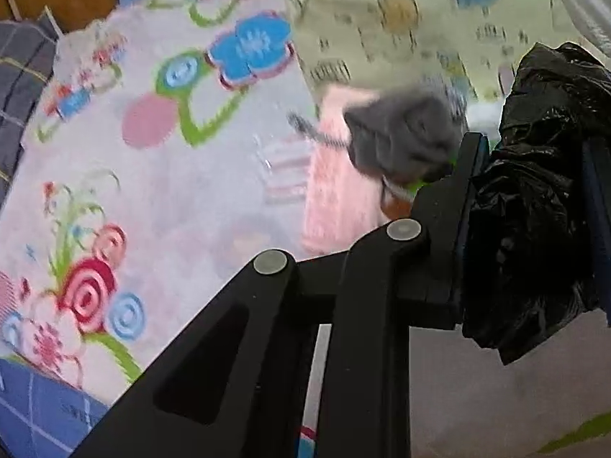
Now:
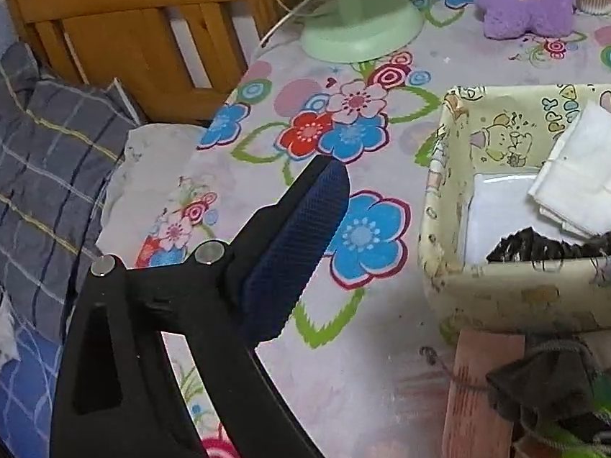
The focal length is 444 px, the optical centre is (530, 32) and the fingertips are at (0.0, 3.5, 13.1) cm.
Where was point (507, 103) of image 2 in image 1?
out of view
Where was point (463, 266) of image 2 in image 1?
out of view
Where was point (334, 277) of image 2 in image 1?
[221, 80]
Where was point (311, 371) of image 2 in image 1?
[187, 167]
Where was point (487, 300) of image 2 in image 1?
[348, 24]
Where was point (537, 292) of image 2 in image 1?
[394, 4]
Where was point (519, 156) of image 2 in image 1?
out of view
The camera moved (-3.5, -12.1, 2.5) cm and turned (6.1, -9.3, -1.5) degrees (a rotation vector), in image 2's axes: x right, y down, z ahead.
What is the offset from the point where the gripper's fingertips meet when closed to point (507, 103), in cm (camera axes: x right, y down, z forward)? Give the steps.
In image 1: out of view, so can't triangulate
Estimated depth ≈ 32.0 cm
Right of the camera = (x - centre x) · depth / focal length = (507 - 530) · 32.0 / 444 = -1.7 cm
Down from the camera = (y - centre y) · depth / focal length = (103 - 32) · 32.0 / 444 = 5.1 cm
Offset = (right, down, depth) - fingertips = (-1.7, 5.1, 32.0) - (0.0, 3.5, 13.1) = (-1.7, 1.6, 18.9) cm
Between the fingers? no
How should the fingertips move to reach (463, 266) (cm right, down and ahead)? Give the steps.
In image 1: out of view, so can't triangulate
Estimated depth ≈ 19.3 cm
Right of the camera ≈ -3.3 cm
Down from the camera ≈ 11.4 cm
Offset = (right, down, depth) - fingertips = (-3.3, 11.4, 19.3) - (0.0, 3.5, 13.1) = (-3.3, 7.9, 6.2) cm
Between the fingers? no
